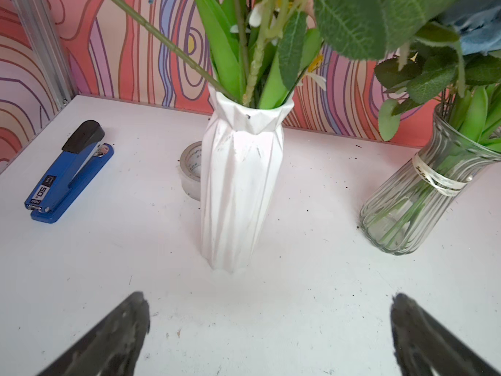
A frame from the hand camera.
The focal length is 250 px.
<question>Is it false that the leaf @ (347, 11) is closer to the camera than the white vase?</question>
<answer>no</answer>
<question>A gripper starting at the camera moves straight at a fixed speed. Which of the leaf or the white vase takes more time to reach?</question>
<answer>the white vase</answer>
<question>Would pushing the white vase toward the leaf send it rightward in this image?</question>
<answer>yes</answer>
<question>If the white vase started tipping sideways toward the leaf, which side of the white vase, left or right as the camera sees it, would need a brace?</question>
<answer>right</answer>
